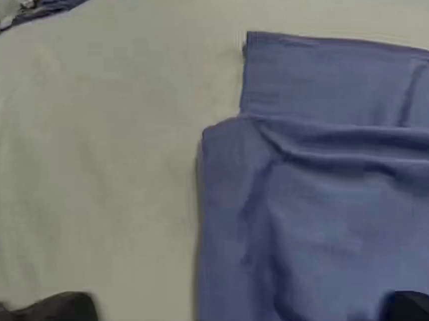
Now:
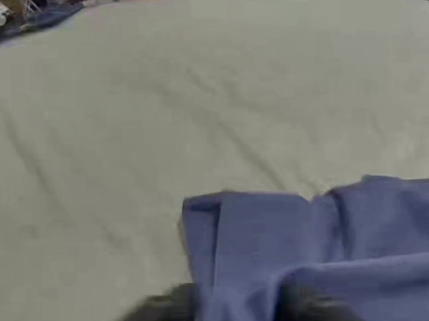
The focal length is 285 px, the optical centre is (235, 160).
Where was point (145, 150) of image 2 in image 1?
[121, 187]
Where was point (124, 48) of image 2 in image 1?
[130, 36]
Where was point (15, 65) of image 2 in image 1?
[15, 53]
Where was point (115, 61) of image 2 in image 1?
[116, 52]
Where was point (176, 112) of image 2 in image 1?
[173, 128]
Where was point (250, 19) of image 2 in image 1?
[284, 8]
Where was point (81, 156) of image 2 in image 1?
[43, 185]
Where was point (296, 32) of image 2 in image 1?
[340, 26]
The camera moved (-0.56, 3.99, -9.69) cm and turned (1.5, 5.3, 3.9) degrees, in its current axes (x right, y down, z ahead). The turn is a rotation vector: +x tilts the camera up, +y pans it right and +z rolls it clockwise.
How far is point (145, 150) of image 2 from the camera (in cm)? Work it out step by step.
Same point in image 1: (121, 187)
Lens distortion: too large to triangulate
Depth by eye ≈ 28.0 cm
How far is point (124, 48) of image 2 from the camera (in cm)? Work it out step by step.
Same point in image 1: (130, 36)
Lens distortion: too large to triangulate
Depth by eye ≈ 50.4 cm
